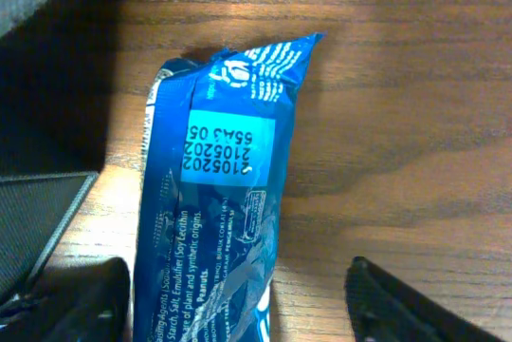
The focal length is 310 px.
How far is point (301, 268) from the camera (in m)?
0.116
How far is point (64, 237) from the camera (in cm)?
12.4
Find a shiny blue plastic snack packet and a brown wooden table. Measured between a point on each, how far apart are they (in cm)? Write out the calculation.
Shiny blue plastic snack packet: at (217, 190), depth ≈ 7.4 cm
Brown wooden table: at (408, 142), depth ≈ 11.1 cm
Difference in the image plane ≈ 6.9 cm
Depth difference = 11.1 - 7.4 = 3.7 cm
Total distance = √(difference in the image plane² + depth difference²) = √(6.9² + 3.7²) = 7.8 cm
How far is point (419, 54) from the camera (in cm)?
11.0
